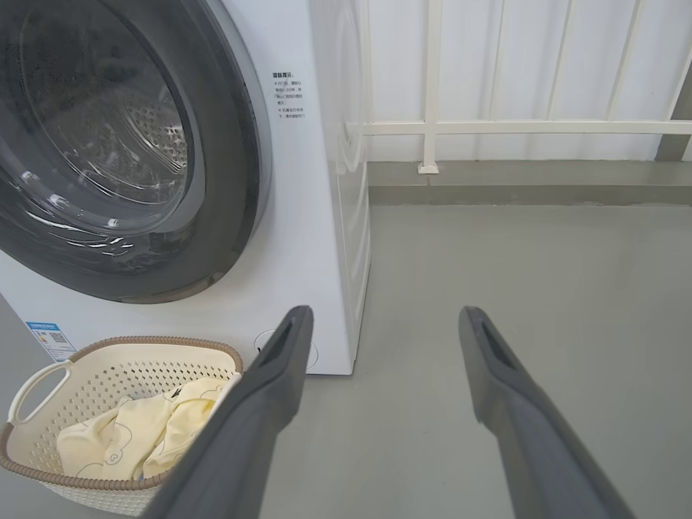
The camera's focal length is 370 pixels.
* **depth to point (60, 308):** 24.5 inches.
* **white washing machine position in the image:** (315, 212)
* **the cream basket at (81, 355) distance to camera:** 22.7 inches.
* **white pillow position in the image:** No white pillow in view.
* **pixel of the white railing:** (569, 128)
